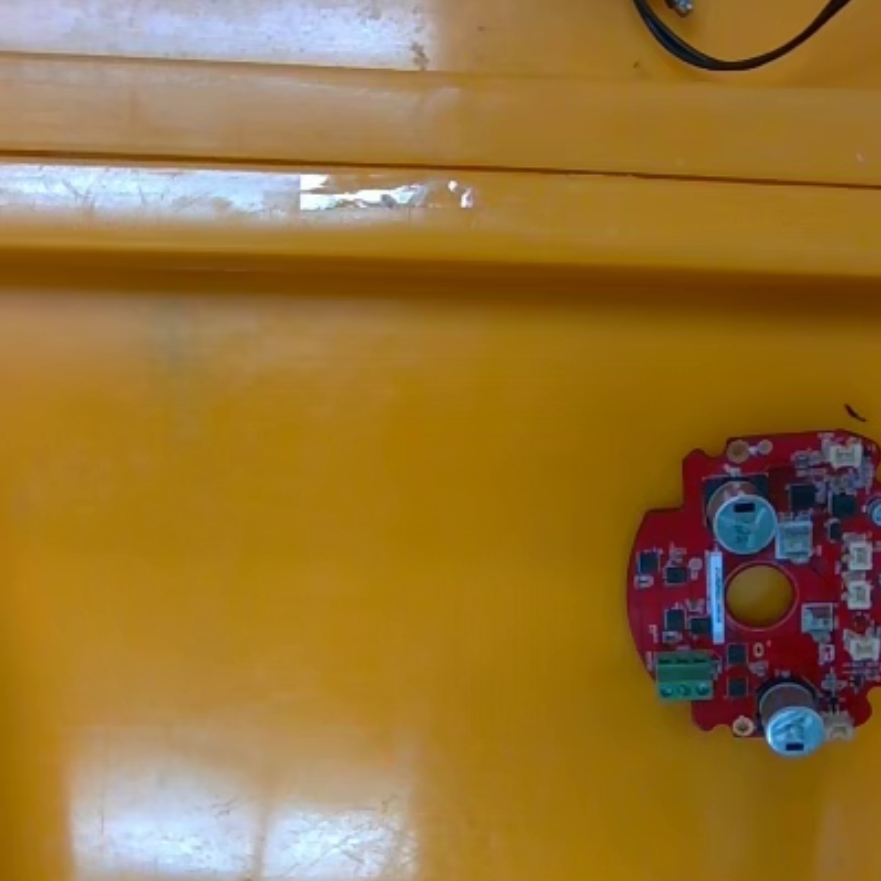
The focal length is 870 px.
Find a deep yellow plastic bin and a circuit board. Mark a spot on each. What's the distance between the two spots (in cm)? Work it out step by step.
Deep yellow plastic bin: at (347, 341), depth ≈ 22.5 cm
Circuit board: at (871, 579), depth ≈ 23.6 cm
Offset across the image ≈ 15.4 cm
Depth offset = 23.6 − 22.5 = 1.1 cm
Distance = √(offset across the image² + depth offset²) = √(15.4² + 1.1²) = 15.4 cm
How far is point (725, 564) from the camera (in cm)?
24.2
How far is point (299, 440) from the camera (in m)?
0.233
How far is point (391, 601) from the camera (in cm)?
25.0
